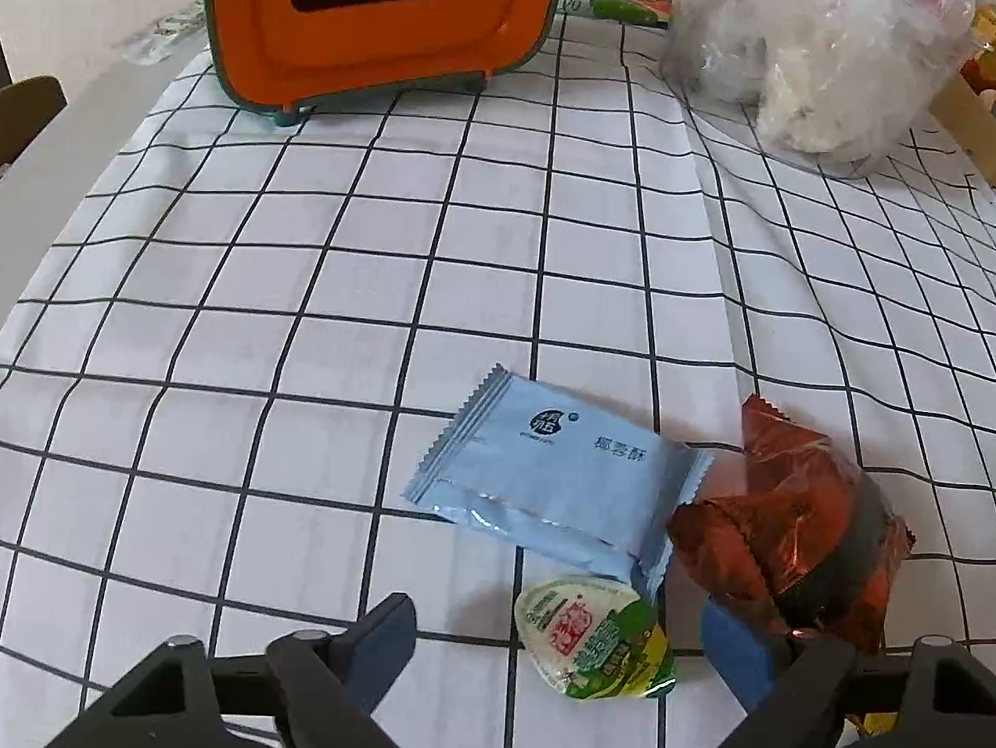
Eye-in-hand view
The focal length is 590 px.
If the image were cropped to keep only x < width / 2, would the part of the red-brown foil bag @ (811, 547) be cut out?
1) yes
2) no
=> 1
Compared with panning right, does panning the camera left carry more or less chance of the red-brown foil bag @ (811, 547) blocking the middle of the view?
1) less
2) more
=> 1
